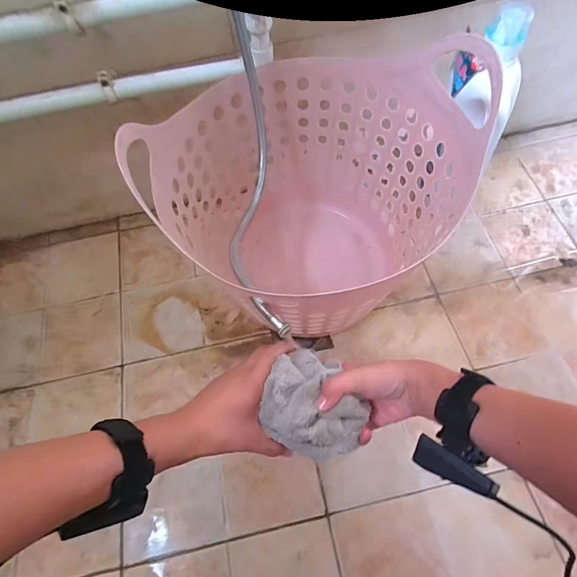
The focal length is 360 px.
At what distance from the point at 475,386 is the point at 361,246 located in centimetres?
45.5

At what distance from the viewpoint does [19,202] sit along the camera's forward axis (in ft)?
2.338

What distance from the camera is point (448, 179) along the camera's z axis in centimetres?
48.7

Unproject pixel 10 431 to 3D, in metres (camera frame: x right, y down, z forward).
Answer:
(-0.465, 0.239, 0.604)

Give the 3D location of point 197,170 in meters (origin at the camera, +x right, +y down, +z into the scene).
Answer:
(-0.139, -0.180, 0.552)

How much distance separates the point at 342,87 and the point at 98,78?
355 mm

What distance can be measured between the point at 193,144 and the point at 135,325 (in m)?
0.357

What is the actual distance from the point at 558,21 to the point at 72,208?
3.172 ft

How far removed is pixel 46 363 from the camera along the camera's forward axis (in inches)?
26.05

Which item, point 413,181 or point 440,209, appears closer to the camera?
point 440,209

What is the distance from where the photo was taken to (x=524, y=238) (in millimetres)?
731

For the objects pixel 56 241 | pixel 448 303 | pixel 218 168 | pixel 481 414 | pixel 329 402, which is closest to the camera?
pixel 481 414

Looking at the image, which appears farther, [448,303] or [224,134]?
[448,303]

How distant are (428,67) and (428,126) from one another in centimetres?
7.3

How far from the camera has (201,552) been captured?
1.696ft

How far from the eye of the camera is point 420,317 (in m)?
0.665

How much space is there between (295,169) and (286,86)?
0.533 feet

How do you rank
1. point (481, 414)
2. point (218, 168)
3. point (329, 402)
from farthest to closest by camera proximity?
1. point (218, 168)
2. point (329, 402)
3. point (481, 414)

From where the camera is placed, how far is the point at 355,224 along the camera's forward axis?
0.734 metres

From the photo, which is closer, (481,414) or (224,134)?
(481,414)

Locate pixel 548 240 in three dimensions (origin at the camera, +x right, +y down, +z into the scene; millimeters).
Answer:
(521, -96, 727)

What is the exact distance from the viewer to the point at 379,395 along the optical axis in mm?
368

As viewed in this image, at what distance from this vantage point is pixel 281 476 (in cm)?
55.4
